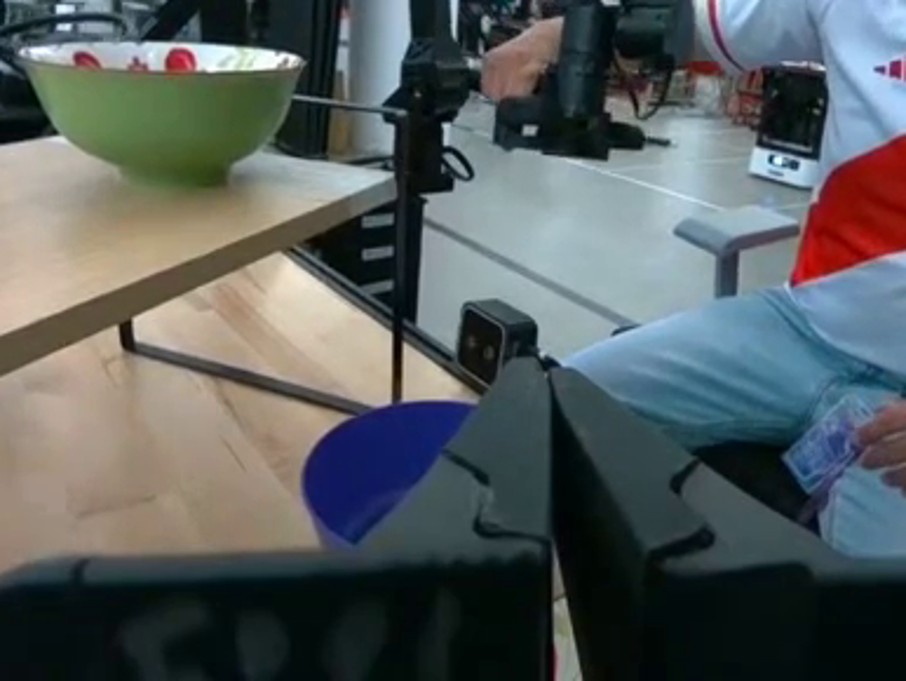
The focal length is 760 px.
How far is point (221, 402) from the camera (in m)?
0.48
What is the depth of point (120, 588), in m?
0.04
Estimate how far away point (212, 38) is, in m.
0.72
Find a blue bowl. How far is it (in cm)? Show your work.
Pixel: (372, 459)
Edge pixels: (313, 517), (427, 403)
Apparent size = √((427 - 313)² + (517 - 403)²) = 161 px
Real size ≈ 7.3 cm
Depth = focal length × real size / apparent size = 760 × 7.3 / 161 = 34.5 cm
